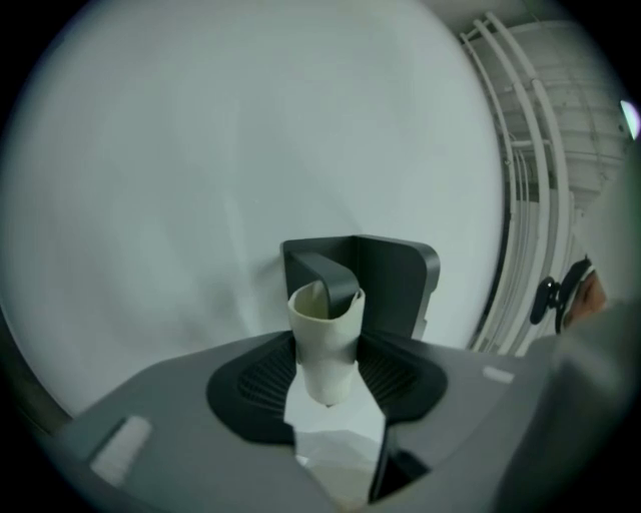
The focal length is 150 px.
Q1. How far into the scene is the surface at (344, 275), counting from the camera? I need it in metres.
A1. about 0.09 metres

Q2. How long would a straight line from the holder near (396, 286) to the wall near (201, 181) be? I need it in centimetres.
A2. about 18 centimetres

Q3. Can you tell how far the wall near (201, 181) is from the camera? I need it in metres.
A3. about 0.10 metres

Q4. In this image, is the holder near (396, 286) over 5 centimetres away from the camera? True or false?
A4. true

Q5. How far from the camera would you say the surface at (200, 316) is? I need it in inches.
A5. about 5 inches

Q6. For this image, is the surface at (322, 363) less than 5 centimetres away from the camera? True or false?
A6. false

